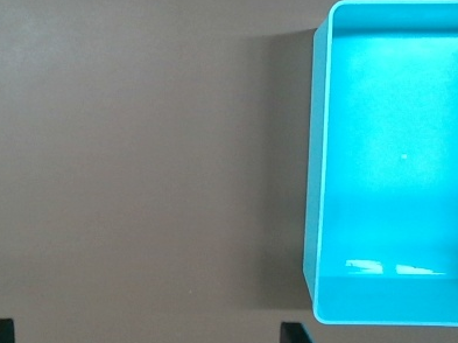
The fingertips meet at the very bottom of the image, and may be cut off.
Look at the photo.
the bin at (318, 177) camera distance (centimeters):
47
the bin at (318, 177) side relative to gripper (left/right):
right
